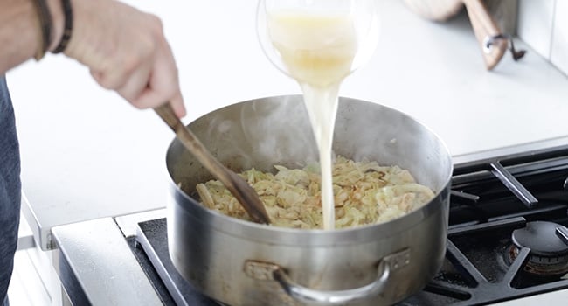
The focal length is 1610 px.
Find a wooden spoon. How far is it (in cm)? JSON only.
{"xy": [216, 167], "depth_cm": 158.0}
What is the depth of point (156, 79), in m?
1.514
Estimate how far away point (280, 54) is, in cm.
165.6
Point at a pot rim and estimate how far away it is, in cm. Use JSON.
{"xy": [312, 233], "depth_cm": 149.3}
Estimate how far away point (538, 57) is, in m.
2.272
